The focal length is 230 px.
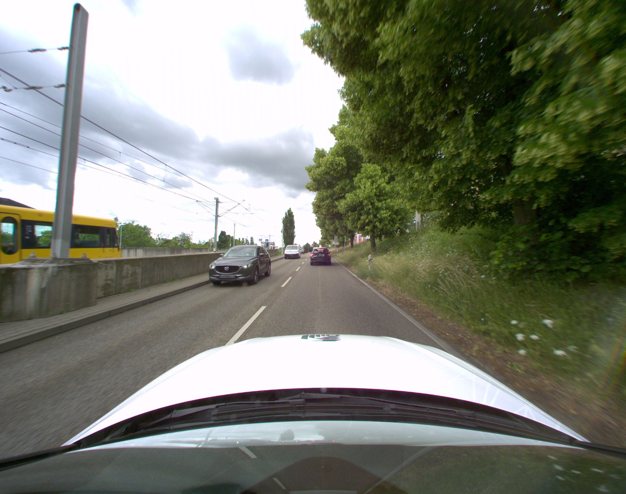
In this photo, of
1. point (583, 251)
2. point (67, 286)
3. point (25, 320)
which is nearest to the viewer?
point (583, 251)

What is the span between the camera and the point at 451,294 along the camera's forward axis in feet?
17.0

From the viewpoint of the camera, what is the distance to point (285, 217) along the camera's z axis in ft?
209

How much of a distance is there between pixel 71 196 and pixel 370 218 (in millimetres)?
13160

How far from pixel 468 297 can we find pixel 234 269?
332 inches

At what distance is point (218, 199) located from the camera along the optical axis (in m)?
28.0

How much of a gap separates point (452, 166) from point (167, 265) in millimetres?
10015

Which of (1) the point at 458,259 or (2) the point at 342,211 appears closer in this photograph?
(1) the point at 458,259

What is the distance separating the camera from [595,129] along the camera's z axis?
2.09m

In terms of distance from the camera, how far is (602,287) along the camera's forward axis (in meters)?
3.64

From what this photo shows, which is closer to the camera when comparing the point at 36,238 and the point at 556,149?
the point at 556,149

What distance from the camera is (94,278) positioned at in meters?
5.75

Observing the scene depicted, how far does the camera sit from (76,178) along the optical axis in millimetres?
5586

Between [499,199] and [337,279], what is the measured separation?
7.41 m

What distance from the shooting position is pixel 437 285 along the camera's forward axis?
5910 millimetres

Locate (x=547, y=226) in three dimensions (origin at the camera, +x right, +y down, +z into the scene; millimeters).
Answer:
(4283, -354, 4368)

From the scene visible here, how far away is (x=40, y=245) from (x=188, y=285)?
7.64 metres

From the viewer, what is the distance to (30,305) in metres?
4.62

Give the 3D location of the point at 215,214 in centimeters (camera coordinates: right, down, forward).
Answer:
(-1209, -365, 2783)

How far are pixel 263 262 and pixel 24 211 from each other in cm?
992

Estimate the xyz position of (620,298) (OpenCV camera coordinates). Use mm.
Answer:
(4094, 713, 3168)

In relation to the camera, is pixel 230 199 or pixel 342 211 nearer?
pixel 342 211

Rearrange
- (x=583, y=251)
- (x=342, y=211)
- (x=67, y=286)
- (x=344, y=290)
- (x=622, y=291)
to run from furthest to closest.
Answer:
(x=342, y=211) → (x=344, y=290) → (x=67, y=286) → (x=583, y=251) → (x=622, y=291)
